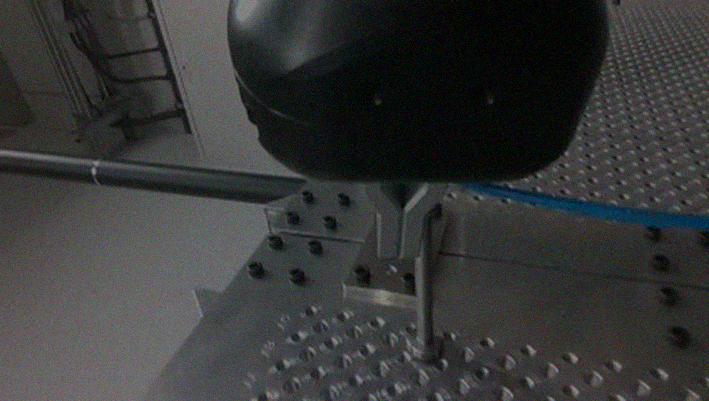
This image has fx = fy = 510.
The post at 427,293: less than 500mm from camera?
yes
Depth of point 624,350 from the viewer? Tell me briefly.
Point 624,350 is at a depth of 257mm.
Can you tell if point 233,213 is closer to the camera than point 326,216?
no
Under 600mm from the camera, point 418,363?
yes
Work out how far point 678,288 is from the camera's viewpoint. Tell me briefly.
The depth of point 678,288 is 291mm.
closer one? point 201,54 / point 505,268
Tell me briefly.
Between point 201,54 and point 505,268, the lens is nearest to point 505,268.
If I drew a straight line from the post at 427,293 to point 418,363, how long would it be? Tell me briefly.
The Euclidean distance from the post at 427,293 to point 418,363 measures 42mm.
